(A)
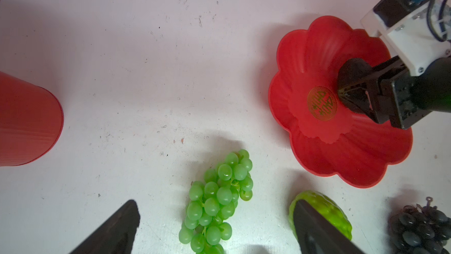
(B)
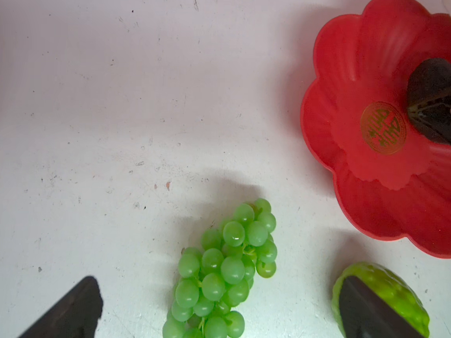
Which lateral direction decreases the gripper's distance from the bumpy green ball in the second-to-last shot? right
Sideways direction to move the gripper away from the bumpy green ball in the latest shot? left
